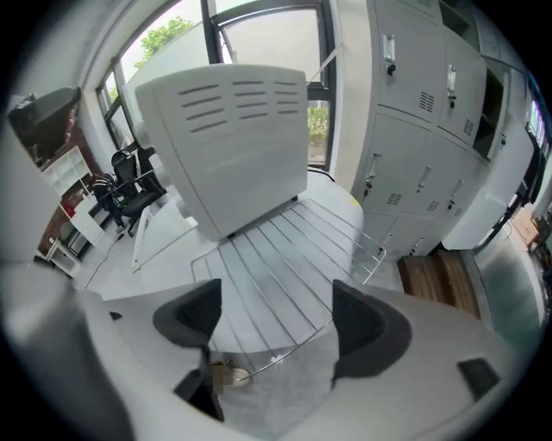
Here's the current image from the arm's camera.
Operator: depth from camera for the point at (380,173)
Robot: Around 43.5 centimeters.
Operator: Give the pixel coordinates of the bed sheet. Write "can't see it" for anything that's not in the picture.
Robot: can't see it
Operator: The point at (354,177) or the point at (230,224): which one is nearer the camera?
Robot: The point at (230,224).
